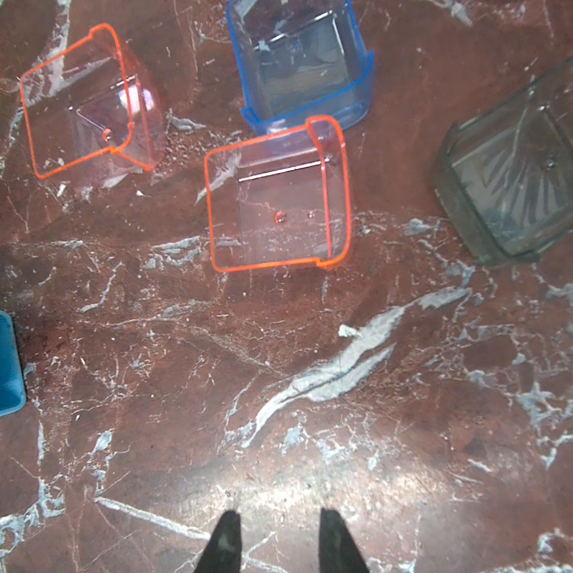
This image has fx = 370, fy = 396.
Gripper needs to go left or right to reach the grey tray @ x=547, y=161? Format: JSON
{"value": "right"}
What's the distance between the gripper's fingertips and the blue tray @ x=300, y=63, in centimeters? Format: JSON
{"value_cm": 18.7}
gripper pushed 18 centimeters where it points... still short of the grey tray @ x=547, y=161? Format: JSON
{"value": false}
